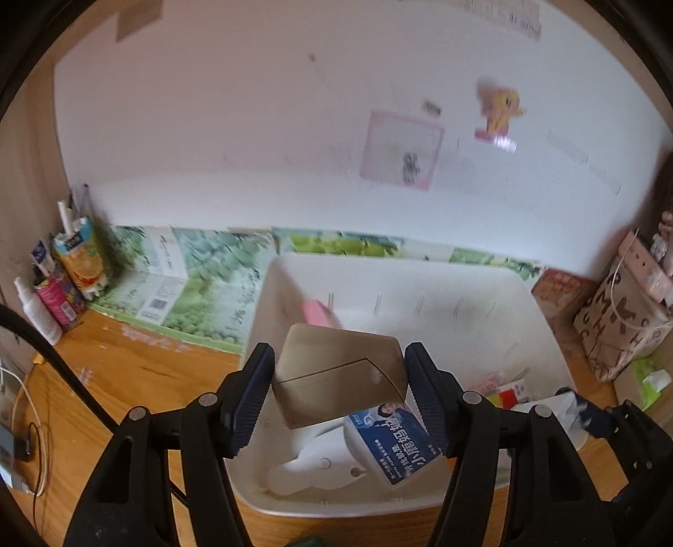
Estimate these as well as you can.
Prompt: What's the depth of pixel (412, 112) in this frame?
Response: 0.192 m

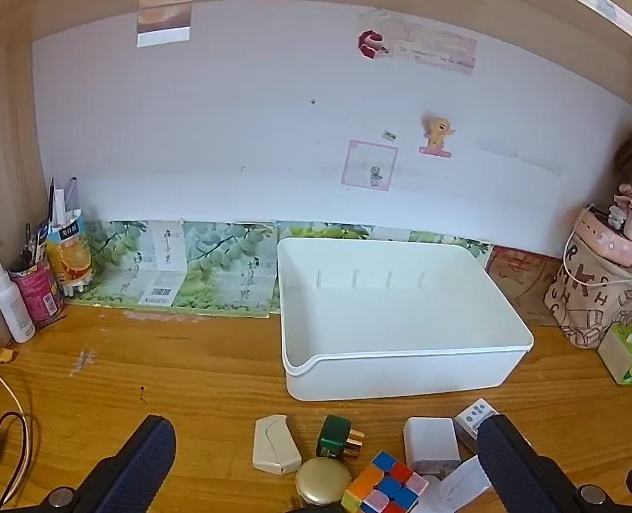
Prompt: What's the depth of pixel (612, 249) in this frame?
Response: 0.449 m

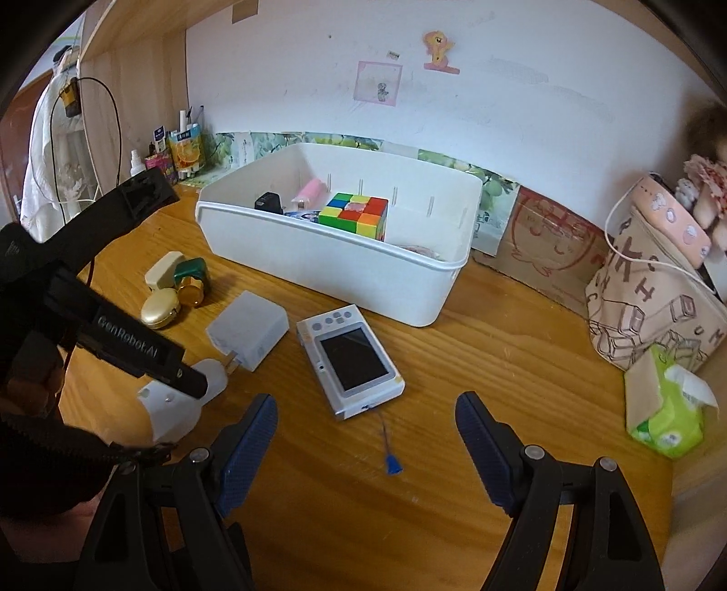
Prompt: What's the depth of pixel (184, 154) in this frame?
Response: 0.474 m

